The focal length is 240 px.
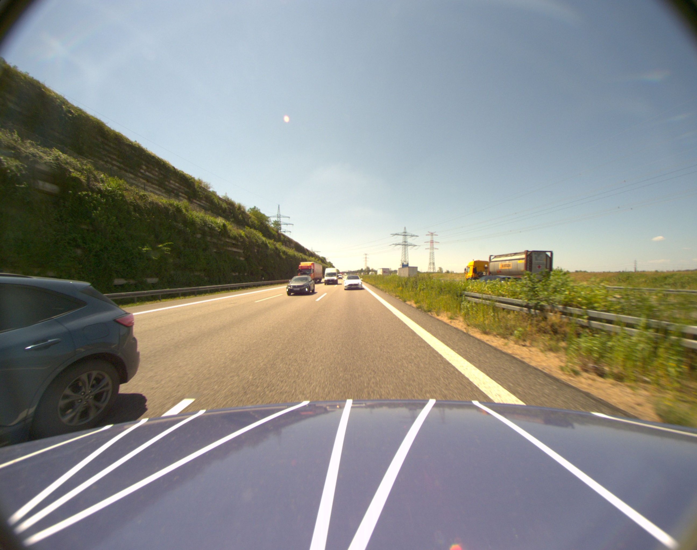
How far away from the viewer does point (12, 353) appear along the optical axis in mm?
2005

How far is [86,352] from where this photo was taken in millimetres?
2487

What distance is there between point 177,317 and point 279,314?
4.37 m

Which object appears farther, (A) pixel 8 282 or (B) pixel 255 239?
(B) pixel 255 239

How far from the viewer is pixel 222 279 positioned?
101 ft

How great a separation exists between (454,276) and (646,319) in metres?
62.9

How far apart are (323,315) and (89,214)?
710 inches

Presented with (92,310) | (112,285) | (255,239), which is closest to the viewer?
(92,310)

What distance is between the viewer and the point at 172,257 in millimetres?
22648

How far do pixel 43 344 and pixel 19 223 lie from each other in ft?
57.3

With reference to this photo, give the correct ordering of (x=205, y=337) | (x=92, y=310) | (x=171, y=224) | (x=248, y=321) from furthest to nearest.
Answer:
(x=171, y=224)
(x=248, y=321)
(x=205, y=337)
(x=92, y=310)

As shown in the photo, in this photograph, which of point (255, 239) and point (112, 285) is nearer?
point (112, 285)

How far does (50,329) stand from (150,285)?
21917 millimetres

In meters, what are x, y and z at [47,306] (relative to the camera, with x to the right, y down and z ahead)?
(-2.82, 0.27, 2.28)

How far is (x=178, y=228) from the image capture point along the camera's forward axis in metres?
24.2

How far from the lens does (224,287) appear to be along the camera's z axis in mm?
25648

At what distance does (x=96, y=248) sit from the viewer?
51.3 feet

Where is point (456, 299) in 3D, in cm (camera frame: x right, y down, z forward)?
(409, 84, 938)

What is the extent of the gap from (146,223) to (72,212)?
18.7 ft

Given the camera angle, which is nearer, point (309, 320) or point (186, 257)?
point (309, 320)

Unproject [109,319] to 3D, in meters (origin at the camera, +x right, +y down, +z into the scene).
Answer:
(-2.85, 0.49, 2.90)

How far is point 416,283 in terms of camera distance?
50.9ft

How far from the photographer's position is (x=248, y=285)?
3619cm
